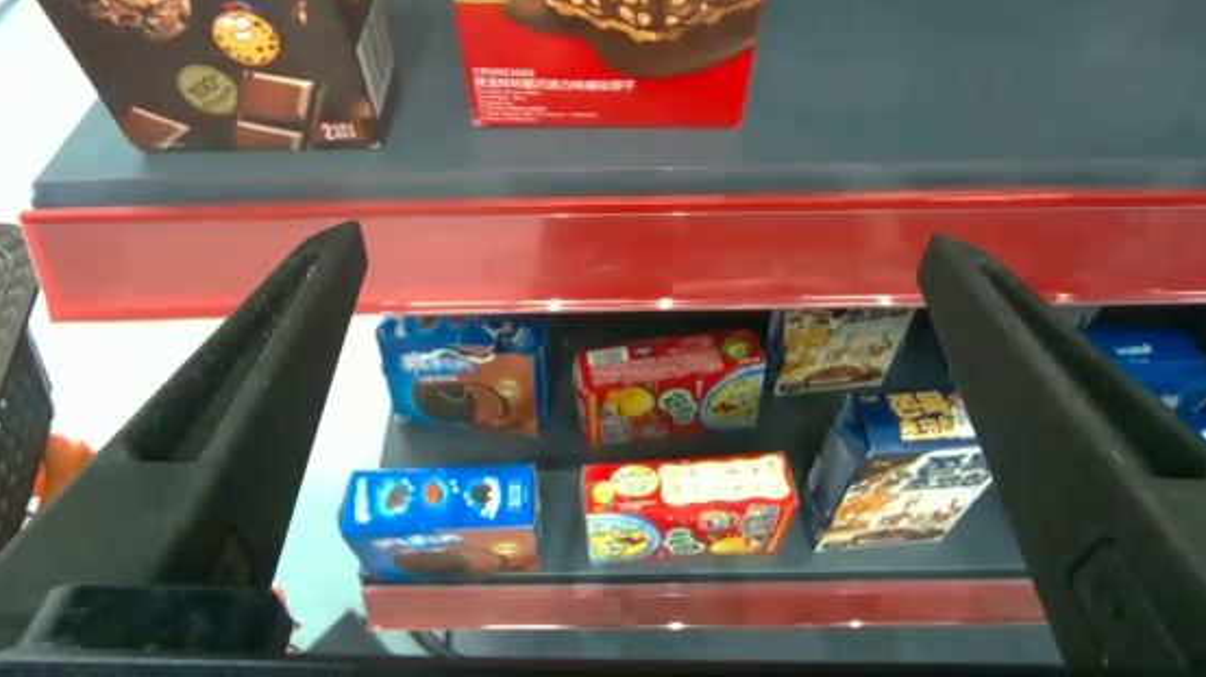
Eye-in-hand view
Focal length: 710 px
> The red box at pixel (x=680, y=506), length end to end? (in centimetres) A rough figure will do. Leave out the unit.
14
